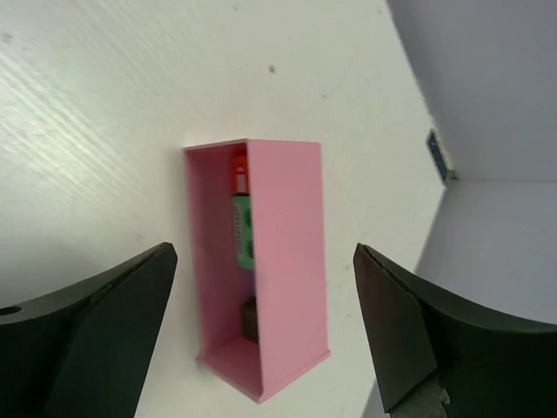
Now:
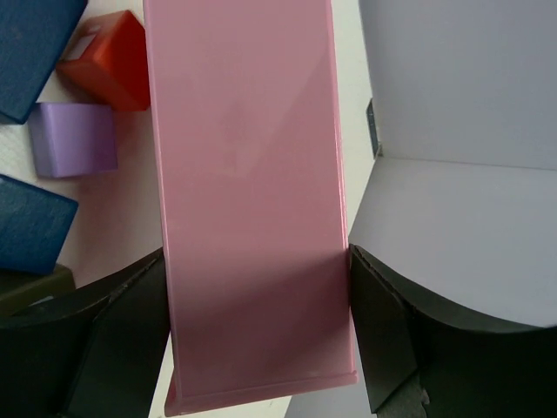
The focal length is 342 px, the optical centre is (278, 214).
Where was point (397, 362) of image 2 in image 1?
on the gripper
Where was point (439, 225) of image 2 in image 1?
[521, 251]
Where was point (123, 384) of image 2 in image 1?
on the gripper
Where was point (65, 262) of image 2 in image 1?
hidden
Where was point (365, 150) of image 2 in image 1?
[429, 179]
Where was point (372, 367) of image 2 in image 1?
on the gripper
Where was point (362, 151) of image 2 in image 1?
[425, 181]
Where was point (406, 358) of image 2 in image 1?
on the gripper
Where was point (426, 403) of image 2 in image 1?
on the gripper
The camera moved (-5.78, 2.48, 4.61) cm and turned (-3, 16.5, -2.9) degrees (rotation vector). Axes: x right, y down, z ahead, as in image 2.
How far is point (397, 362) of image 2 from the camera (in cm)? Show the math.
Same point in image 1: it moves with the camera, so can't triangulate
Estimated depth ≈ 8.7 cm
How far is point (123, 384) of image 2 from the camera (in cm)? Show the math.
Same point in image 1: it moves with the camera, so can't triangulate
Estimated depth ≈ 9.3 cm
